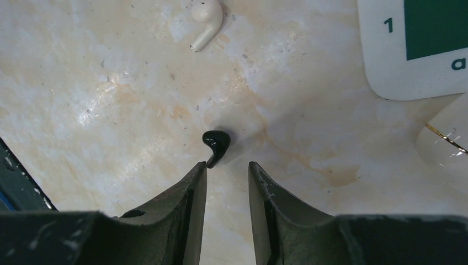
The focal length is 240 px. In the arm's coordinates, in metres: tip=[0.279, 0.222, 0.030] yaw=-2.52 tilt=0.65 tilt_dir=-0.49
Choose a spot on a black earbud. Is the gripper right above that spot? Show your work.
Black earbud: pixel (217, 139)
Going straight down, the gripper lands at: (235, 157)
Offset right in the image ≈ -0.010 m
Offset up in the image ≈ 0.015 m
Image right, in the arm's axes = (cos(yaw), sin(yaw)) = (cos(-2.52), sin(-2.52)) = (-0.813, -0.582)
Image up, in the arm's axes = (-sin(yaw), cos(yaw)) = (0.582, -0.813)
Move = offset right · image right + offset up · image up = -0.010 · (-0.813, -0.582) + 0.015 · (0.582, -0.813) = (0.017, -0.006) m
Target = tip + move = (0.279, 0.222) + (0.017, -0.006) = (0.296, 0.216) m
Distance to move = √(0.017² + (-0.006)²) = 0.018 m
Lined up (within 0.02 m)? 0.018 < 0.02, so yes
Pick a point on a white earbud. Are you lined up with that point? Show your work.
White earbud: pixel (207, 10)
Going straight down, the gripper lands at: (235, 157)
Offset right in the image ≈ -0.013 m
Offset up in the image ≈ 0.089 m
Image right, in the arm's axes = (cos(yaw), sin(yaw)) = (cos(-2.52), sin(-2.52)) = (-0.813, -0.582)
Image up, in the arm's axes = (-sin(yaw), cos(yaw)) = (0.582, -0.813)
Move = offset right · image right + offset up · image up = -0.013 · (-0.813, -0.582) + 0.089 · (0.582, -0.813) = (0.062, -0.065) m
Target = tip + move = (0.279, 0.222) + (0.062, -0.065) = (0.341, 0.157) m
Distance to move = √(0.062² + (-0.065)²) = 0.090 m
Lined up (within 0.02 m)? 0.090 ≥ 0.02, so no
